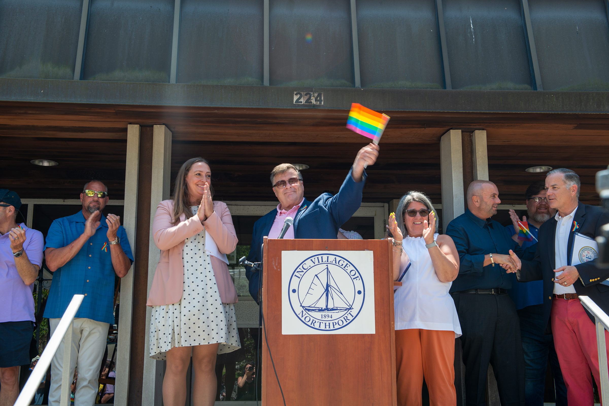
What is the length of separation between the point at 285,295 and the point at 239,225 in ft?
14.5

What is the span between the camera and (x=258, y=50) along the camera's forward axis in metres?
4.06

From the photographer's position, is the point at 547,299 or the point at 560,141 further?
the point at 560,141

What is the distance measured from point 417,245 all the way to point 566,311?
1100 mm

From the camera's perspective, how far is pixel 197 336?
322 cm

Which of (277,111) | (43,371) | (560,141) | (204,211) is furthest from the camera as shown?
(560,141)

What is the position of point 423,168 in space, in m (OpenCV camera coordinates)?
(1.32, -0.39, 5.63)

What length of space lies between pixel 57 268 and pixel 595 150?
16.3 ft

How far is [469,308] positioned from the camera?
362 centimetres

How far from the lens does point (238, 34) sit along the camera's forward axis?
13.4 feet

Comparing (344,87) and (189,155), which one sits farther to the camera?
(189,155)

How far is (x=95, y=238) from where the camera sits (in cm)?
393

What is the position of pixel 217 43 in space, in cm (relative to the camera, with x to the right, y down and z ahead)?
(-70, -128, 407)

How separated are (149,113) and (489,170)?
379 centimetres

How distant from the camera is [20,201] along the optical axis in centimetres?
416

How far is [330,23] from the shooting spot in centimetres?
416

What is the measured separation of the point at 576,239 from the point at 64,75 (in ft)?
12.8

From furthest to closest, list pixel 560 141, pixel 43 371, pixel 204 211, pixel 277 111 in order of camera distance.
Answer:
pixel 560 141 > pixel 277 111 > pixel 204 211 > pixel 43 371

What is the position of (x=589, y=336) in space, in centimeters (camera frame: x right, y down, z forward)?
(185, 86, 328)

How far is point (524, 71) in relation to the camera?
13.7 ft

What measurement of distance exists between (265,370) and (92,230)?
203 centimetres

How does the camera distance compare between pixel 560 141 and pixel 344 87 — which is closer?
pixel 344 87

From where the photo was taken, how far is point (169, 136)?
4285 mm
